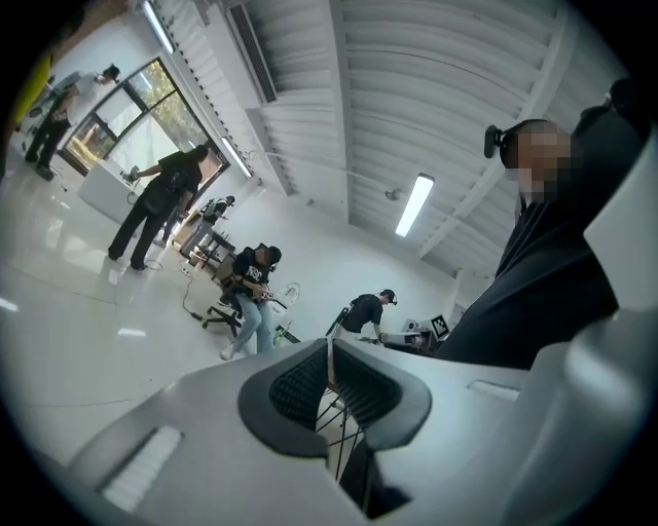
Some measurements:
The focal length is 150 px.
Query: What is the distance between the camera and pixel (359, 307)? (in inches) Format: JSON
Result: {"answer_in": 80.5}
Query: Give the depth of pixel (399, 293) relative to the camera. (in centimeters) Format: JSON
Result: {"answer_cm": 271.1}
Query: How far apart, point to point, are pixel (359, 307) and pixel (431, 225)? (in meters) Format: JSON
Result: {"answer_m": 1.809}
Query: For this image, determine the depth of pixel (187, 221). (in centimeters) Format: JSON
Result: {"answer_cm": 296.8}
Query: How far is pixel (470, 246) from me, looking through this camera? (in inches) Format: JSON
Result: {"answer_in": 79.8}
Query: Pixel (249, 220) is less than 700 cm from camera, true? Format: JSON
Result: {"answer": true}
